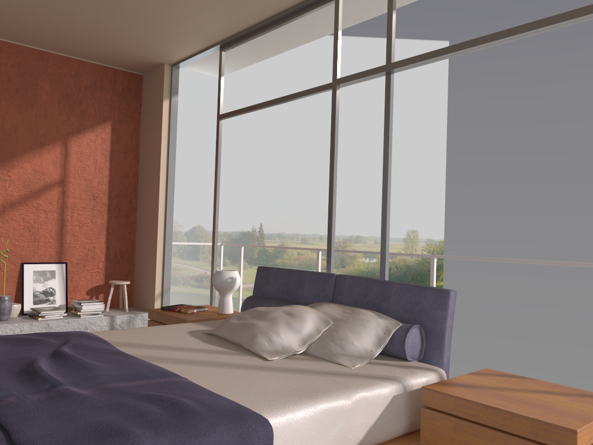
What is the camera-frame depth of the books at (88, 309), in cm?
558.2
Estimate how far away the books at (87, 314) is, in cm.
558.6
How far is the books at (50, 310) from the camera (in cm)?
534.0
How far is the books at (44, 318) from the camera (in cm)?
532.9
